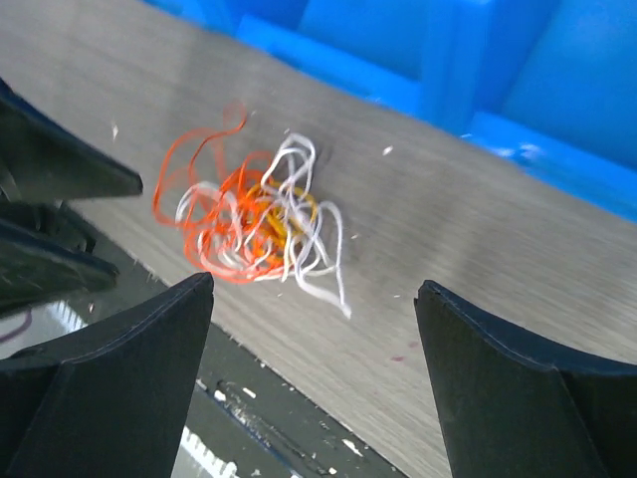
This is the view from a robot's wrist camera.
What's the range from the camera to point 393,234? 25.8 centimeters.
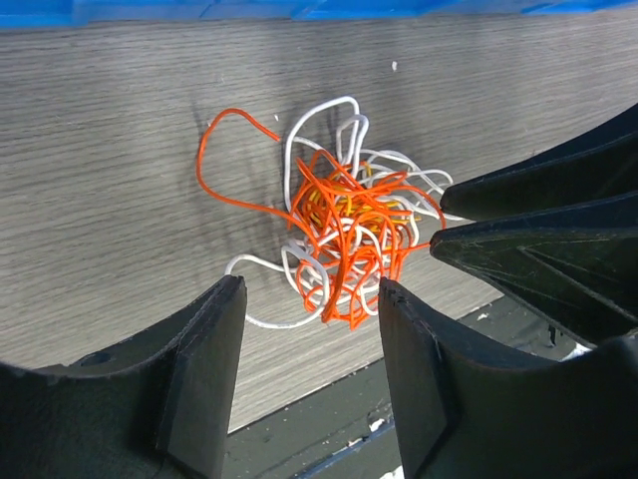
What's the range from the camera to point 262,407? 23.9 centimeters.
